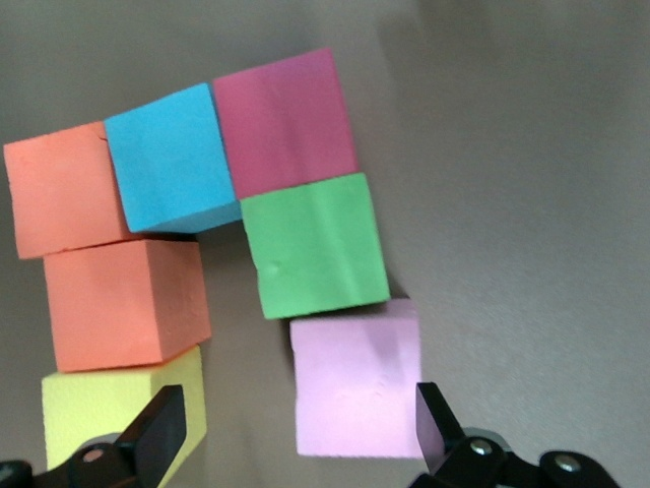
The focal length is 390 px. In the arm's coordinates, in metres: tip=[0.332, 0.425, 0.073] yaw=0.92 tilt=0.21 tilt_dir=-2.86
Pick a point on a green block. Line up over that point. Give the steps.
Green block: at (312, 233)
Going straight down, the gripper lands at: (309, 376)
Error right in the image: about 0.002 m
Error up in the image: about 0.065 m
Image right, in the arm's axes = (cos(yaw), sin(yaw)) = (cos(0.92), sin(0.92)) = (0.606, 0.796)
Image up, in the arm's axes = (-sin(yaw), cos(yaw)) = (-0.796, 0.606)
Move = error right * image right + error up * image up = 0.002 * (0.606, 0.796) + 0.065 * (-0.796, 0.606) = (-0.051, 0.041) m
New position = tip + move = (0.332, 0.425) + (-0.051, 0.041) = (0.281, 0.466) m
Length of the move = sqrt((-0.051)^2 + 0.041^2) = 0.065 m
Already lined up (within 0.02 m)? 0.065 >= 0.02, so no
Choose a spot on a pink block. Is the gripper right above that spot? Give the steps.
Pink block: at (358, 360)
Going straight down, the gripper lands at: (309, 376)
Error right in the image: about 0.022 m
Error up in the image: about 0.007 m
Image right, in the arm's axes = (cos(yaw), sin(yaw)) = (cos(0.92), sin(0.92)) = (0.606, 0.796)
Image up, in the arm's axes = (-sin(yaw), cos(yaw)) = (-0.796, 0.606)
Move = error right * image right + error up * image up = 0.022 * (0.606, 0.796) + 0.007 * (-0.796, 0.606) = (0.008, 0.022) m
New position = tip + move = (0.332, 0.425) + (0.008, 0.022) = (0.340, 0.447) m
Length of the move = sqrt(0.008^2 + 0.022^2) = 0.023 m
Lined up (within 0.02 m)? 0.023 >= 0.02, so no
